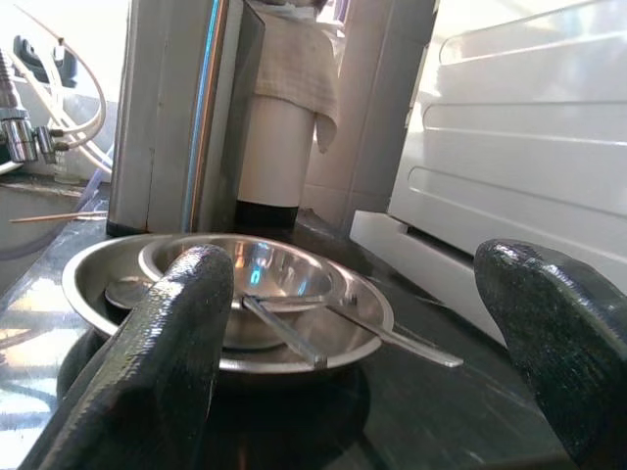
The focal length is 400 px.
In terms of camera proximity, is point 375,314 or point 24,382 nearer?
point 24,382

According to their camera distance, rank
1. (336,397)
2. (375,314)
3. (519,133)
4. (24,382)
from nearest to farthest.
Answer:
(24,382)
(336,397)
(375,314)
(519,133)

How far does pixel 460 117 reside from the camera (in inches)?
18.74

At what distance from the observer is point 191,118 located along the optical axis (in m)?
0.356

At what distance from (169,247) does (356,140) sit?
0.536 m

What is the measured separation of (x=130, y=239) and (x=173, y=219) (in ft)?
0.290

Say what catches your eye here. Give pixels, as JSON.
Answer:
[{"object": "bowls", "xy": [236, 295]}]

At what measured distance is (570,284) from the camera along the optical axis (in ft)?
0.237

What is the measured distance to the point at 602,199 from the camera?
31.3cm

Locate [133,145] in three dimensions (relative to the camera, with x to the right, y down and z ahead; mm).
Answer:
(-167, -76, 364)

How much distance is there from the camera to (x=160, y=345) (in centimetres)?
6.2

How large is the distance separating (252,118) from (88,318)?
374 mm

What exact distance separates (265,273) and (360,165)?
511 millimetres

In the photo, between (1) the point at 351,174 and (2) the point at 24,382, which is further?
(1) the point at 351,174

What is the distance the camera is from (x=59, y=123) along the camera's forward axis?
0.486m

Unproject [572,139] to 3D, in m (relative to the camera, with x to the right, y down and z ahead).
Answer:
(0.230, -0.077, 0.343)

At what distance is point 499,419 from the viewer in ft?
0.725

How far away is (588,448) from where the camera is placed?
6.7cm
